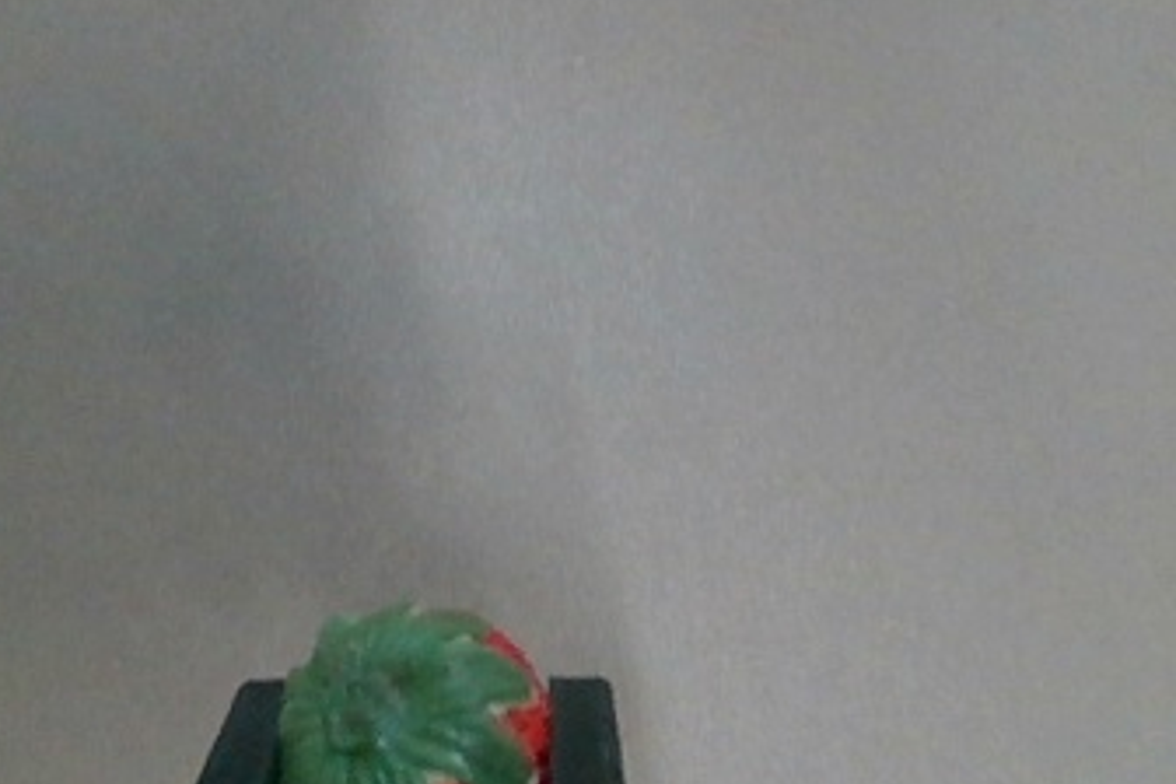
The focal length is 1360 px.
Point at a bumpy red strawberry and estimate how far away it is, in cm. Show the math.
Pixel: (414, 726)
Opposite edges: (285, 761), (547, 761)
Size in the image = 547 - 285 = 262 px
Physical size: about 2.6 cm
Depth = focal length * physical size / size in the image = 1360 * 2.6 / 262 = 13.5 cm
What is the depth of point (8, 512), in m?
0.207
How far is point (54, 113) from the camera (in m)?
0.229
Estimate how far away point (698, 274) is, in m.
0.225
